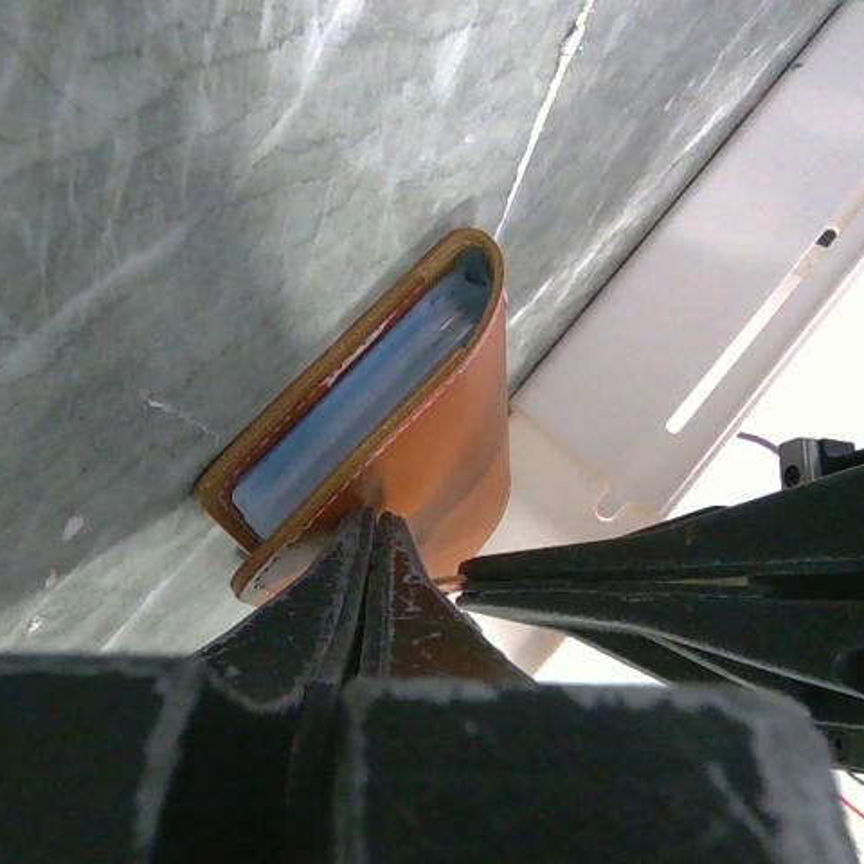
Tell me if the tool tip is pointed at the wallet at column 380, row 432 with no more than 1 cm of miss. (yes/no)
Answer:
No.
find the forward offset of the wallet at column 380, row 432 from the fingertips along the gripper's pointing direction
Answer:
Around 6 mm.
